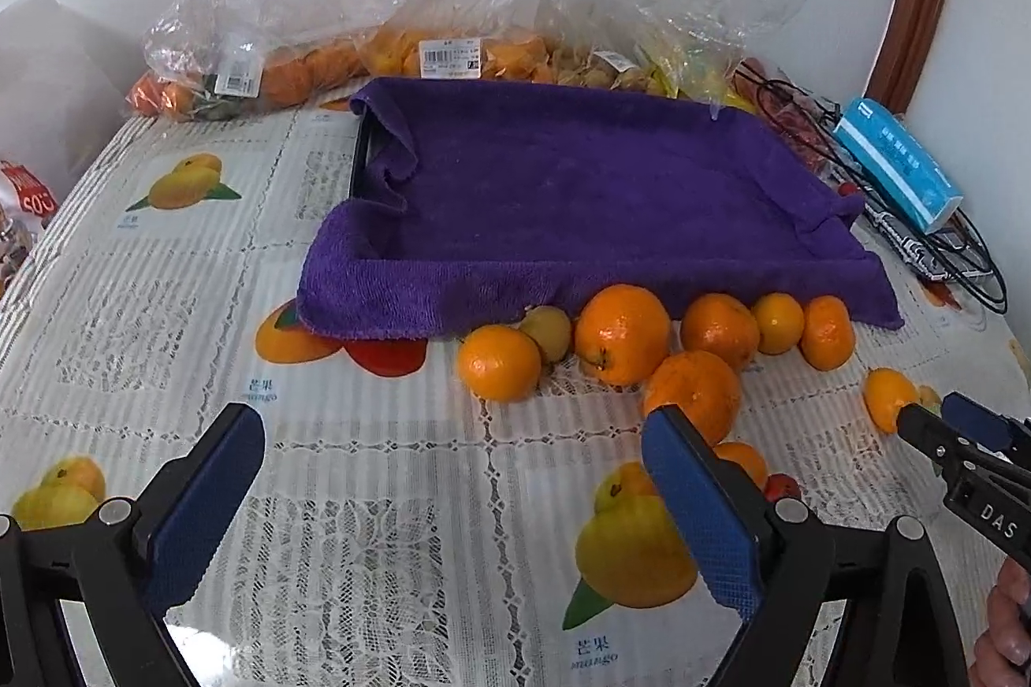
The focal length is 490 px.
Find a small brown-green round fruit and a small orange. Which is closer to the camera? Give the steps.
Small brown-green round fruit: pixel (548, 325), depth ≈ 21.1 cm
Small orange: pixel (697, 382), depth ≈ 17.1 cm
Comparison: 17.1 < 21.1
Closer: small orange
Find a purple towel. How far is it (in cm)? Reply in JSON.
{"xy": [504, 198], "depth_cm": 29.8}
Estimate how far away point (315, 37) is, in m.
0.304
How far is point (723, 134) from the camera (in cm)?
36.7
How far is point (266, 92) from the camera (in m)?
0.352
